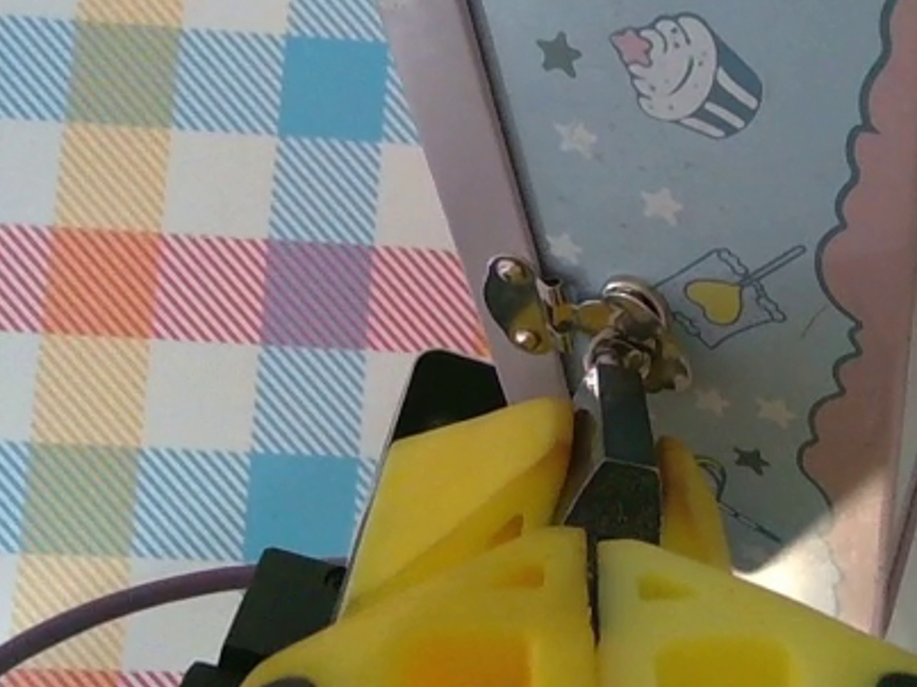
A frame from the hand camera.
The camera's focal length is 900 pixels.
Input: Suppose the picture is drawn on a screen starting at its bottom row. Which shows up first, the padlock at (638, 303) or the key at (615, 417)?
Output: The key.
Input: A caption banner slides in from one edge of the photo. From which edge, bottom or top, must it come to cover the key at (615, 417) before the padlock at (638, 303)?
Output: Bottom.
